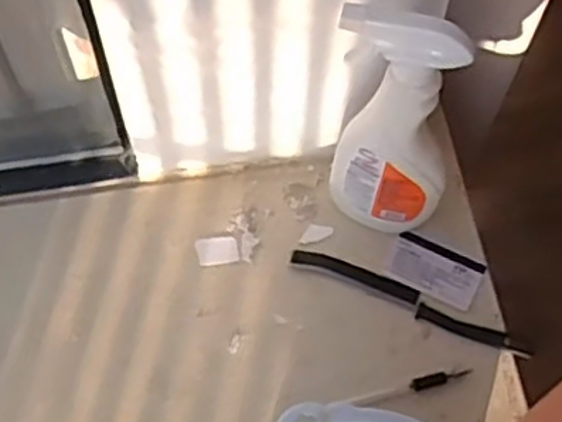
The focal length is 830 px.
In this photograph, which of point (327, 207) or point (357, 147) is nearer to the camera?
point (357, 147)

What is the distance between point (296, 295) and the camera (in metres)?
0.76

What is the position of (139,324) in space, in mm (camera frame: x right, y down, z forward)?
(-130, 104, 747)

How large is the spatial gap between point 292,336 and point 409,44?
0.967ft

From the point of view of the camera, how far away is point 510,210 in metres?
1.45

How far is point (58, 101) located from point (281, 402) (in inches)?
14.92

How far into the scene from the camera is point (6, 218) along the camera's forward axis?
79.1 cm

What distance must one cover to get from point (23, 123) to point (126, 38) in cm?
25.8

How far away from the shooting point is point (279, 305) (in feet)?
2.49

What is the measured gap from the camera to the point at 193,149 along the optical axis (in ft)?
2.54

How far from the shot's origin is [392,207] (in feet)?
2.45

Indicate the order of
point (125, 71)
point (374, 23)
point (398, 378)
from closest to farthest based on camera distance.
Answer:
point (374, 23)
point (125, 71)
point (398, 378)

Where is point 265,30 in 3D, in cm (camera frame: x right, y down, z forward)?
(-1.3, -13.7, 63.9)

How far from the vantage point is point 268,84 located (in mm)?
699

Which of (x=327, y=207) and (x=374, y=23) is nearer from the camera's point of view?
(x=374, y=23)

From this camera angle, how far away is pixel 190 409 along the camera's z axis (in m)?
0.71

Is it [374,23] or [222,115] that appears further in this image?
[222,115]

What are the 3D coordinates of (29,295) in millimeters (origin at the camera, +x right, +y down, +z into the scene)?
(-238, 79, 762)

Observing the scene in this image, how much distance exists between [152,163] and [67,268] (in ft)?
0.42

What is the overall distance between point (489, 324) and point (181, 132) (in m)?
0.33

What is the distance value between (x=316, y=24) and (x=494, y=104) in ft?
1.91

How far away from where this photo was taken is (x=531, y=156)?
4.762ft

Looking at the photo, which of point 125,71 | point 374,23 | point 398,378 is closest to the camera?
point 374,23
